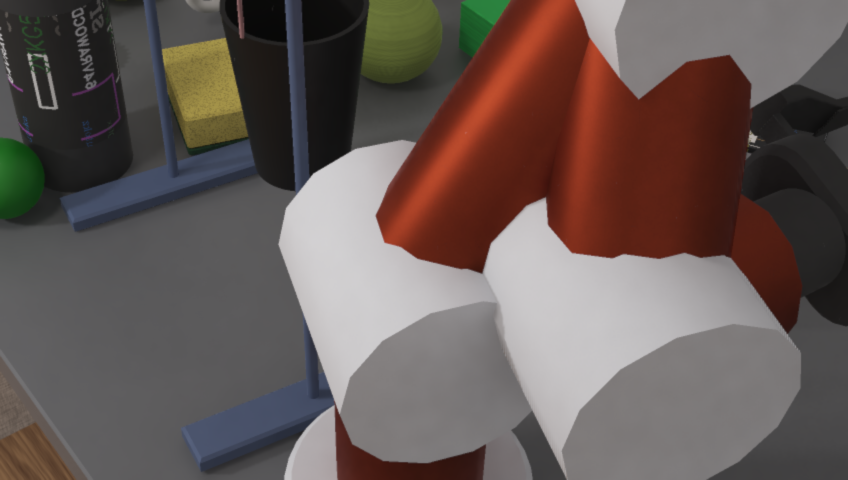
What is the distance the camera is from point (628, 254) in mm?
512

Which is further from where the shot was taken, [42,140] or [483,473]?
[42,140]

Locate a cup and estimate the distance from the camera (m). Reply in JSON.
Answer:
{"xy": [272, 82], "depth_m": 0.699}

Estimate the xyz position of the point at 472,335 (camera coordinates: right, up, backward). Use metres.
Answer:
(0.021, -0.042, -0.563)

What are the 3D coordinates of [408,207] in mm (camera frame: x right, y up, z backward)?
(-7, 14, -569)

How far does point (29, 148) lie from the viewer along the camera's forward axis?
2.960ft

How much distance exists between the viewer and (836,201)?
61.4cm

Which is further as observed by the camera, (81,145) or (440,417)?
(81,145)

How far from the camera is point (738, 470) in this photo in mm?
769

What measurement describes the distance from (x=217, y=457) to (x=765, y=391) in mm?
353

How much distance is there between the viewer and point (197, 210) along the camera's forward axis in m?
0.926

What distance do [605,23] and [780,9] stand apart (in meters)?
0.070

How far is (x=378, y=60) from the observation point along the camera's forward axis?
3.280ft

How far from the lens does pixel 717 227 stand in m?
0.519

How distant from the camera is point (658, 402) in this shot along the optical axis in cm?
50.4

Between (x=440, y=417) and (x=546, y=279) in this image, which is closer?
(x=546, y=279)

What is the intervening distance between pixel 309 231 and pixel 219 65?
1.372 ft

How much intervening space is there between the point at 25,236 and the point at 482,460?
392 mm
